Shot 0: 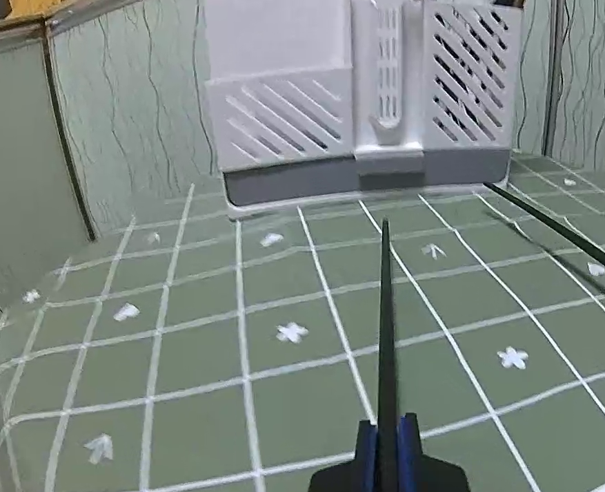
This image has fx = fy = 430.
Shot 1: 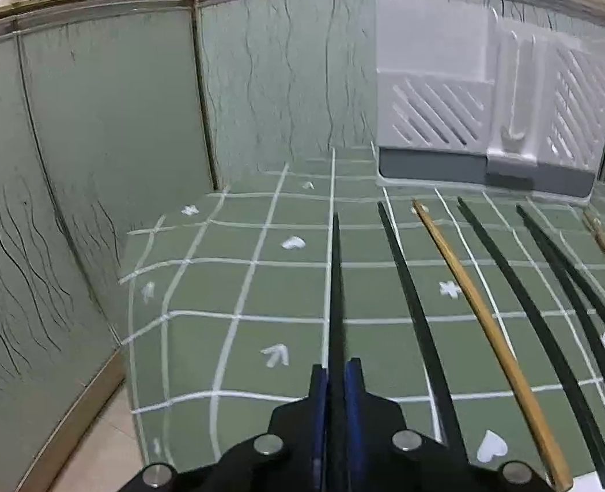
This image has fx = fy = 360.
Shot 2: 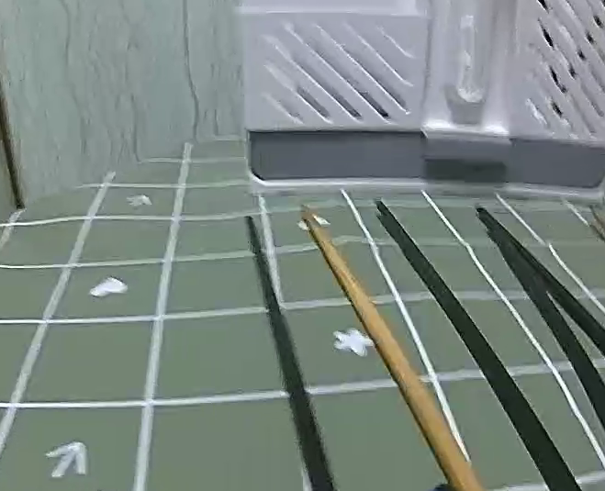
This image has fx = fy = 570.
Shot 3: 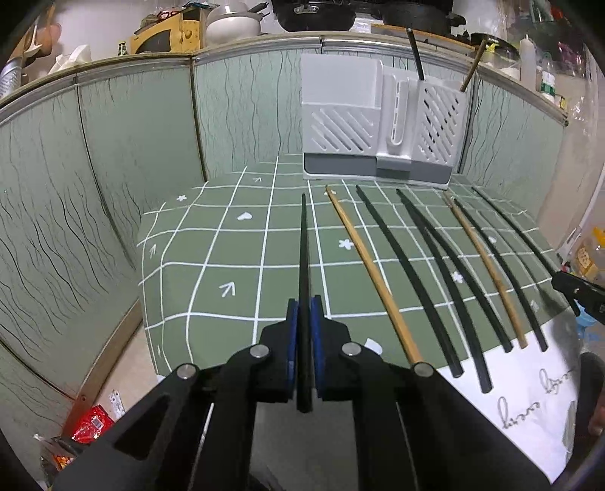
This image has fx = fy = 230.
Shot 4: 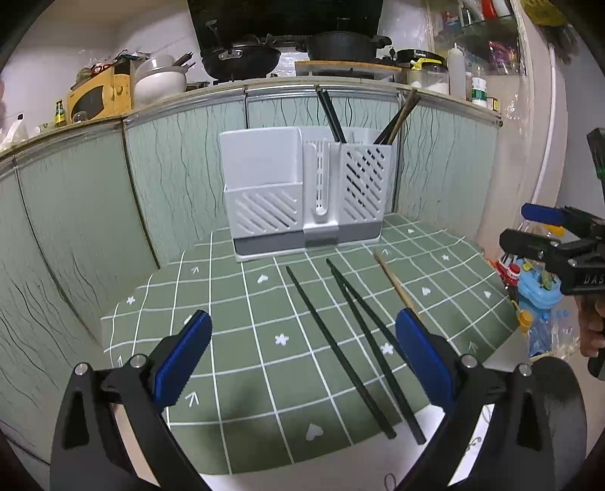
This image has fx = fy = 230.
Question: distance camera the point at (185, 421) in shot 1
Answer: 143 millimeters

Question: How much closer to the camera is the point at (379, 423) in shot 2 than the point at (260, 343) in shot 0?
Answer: 34 millimeters

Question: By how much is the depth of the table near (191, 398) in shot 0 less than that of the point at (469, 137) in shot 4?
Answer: 386 millimeters

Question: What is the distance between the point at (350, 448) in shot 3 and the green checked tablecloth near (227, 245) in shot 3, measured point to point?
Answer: 185 millimeters

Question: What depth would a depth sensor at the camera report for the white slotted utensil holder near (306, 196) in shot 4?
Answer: 316 millimeters

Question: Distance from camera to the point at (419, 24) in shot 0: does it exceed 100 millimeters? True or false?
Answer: true

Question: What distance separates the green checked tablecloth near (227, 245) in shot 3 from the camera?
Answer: 205 millimeters

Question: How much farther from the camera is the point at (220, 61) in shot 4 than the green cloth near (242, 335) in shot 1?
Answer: 418 millimeters

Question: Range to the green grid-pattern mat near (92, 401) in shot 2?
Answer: 175 millimeters

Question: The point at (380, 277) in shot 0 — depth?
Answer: 241 millimeters

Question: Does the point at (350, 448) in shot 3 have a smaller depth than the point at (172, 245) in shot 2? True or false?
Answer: true

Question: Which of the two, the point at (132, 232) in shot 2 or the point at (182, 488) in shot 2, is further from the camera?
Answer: the point at (132, 232) in shot 2

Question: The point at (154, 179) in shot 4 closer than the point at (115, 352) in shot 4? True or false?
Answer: false

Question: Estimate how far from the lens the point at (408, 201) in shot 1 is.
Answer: 296 millimeters

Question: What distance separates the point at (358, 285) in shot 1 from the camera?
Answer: 207 millimeters

